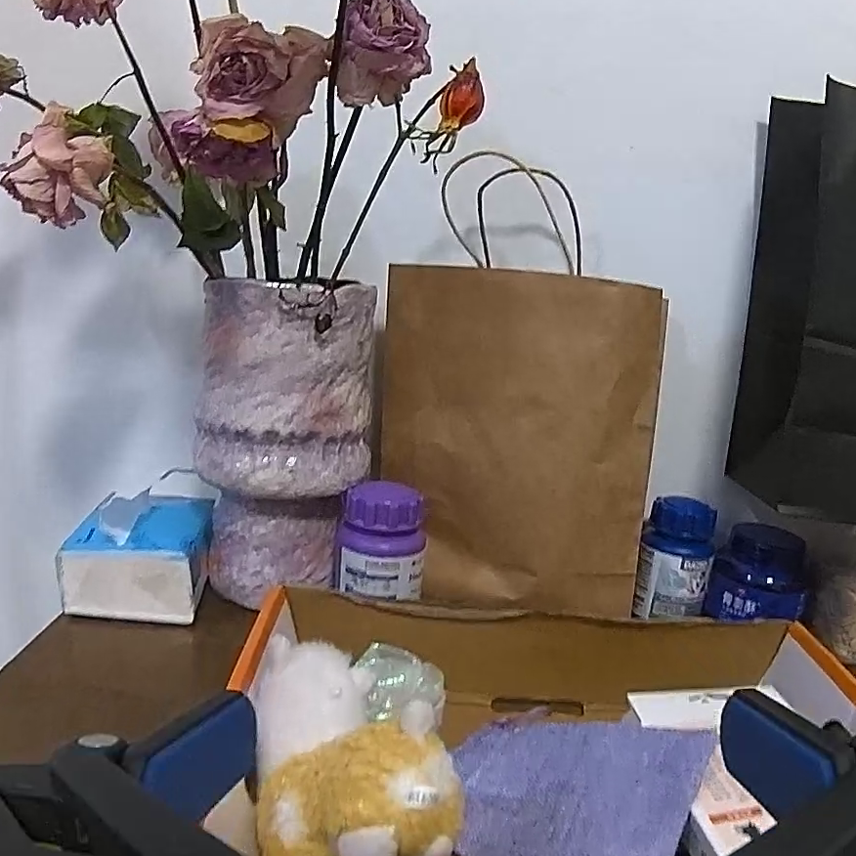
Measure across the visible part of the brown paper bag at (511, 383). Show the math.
Real span ≈ 20.4 cm
Edge pixels: (383, 372), (658, 397)
Span in pixels = √((658 − 383)² + (397 − 372)²) = 276 px
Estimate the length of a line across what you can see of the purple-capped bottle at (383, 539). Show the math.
Real span ≈ 6.0 cm
Edge pixels: (338, 535), (425, 544)
Span in pixels = √((425 − 338)² + (544 − 535)²) = 87 px
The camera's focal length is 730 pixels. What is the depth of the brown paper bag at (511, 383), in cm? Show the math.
Depth = focal length × real span ÷ span in pixels = 730 × 20.4 ÷ 276 = 54.0 cm
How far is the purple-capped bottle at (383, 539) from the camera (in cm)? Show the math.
Depth = focal length × real span ÷ span in pixels = 730 × 6.0 ÷ 87 = 50.3 cm
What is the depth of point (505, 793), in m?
0.332
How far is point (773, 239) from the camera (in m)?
0.501
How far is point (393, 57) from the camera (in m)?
0.334
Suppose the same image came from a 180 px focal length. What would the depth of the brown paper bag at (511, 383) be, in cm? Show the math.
Depth = focal length × real span ÷ span in pixels = 180 × 20.4 ÷ 276 = 13.3 cm
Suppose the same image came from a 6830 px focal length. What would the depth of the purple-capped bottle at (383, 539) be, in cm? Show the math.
Depth = focal length × real span ÷ span in pixels = 6830 × 6.0 ÷ 87 = 471.0 cm
